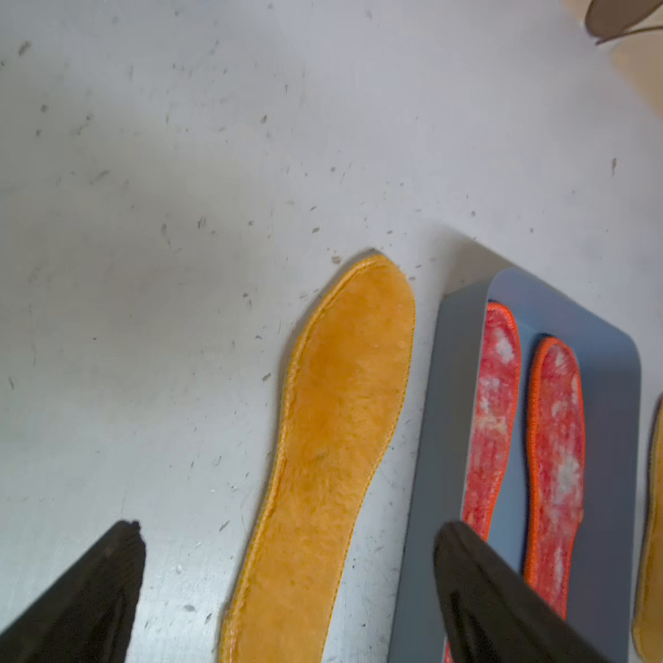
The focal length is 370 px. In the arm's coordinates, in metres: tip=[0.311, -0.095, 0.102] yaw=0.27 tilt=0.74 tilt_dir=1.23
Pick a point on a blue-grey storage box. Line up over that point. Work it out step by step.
Blue-grey storage box: at (545, 311)
Going straight down, the gripper lands at: (201, 464)
Offset right in the picture ≈ 0.247 m
Offset up in the picture ≈ 0.081 m
Picture right, in the arm's axes = (cos(yaw), sin(yaw)) = (cos(0.27), sin(0.27)) = (0.964, 0.267)
Picture up, in the arm's axes = (-sin(yaw), cos(yaw)) = (-0.267, 0.964)
Move = offset right × picture right + offset up × picture up = 0.247 × (0.964, 0.267) + 0.081 × (-0.267, 0.964) = (0.216, 0.144) m
Target = tip + move = (0.311, -0.095) + (0.216, 0.144) = (0.527, 0.049) m
Distance to move = √(0.216² + 0.144²) = 0.260 m
Lined up before moving (within 0.02 m)? 0.260 ≥ 0.02, so no
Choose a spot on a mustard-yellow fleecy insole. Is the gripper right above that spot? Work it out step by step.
Mustard-yellow fleecy insole: at (350, 362)
Going straight down, the gripper lands at: (201, 464)
Offset right in the picture ≈ 0.079 m
Offset up in the picture ≈ 0.046 m
Picture right, in the arm's axes = (cos(yaw), sin(yaw)) = (cos(0.27), sin(0.27)) = (0.964, 0.267)
Picture up, in the arm's axes = (-sin(yaw), cos(yaw)) = (-0.267, 0.964)
Move = offset right × picture right + offset up × picture up = 0.079 × (0.964, 0.267) + 0.046 × (-0.267, 0.964) = (0.064, 0.065) m
Target = tip + move = (0.311, -0.095) + (0.064, 0.065) = (0.375, -0.030) m
Distance to move = √(0.064² + 0.065²) = 0.091 m
Lined up (within 0.02 m)? 0.091 ≥ 0.02, so no
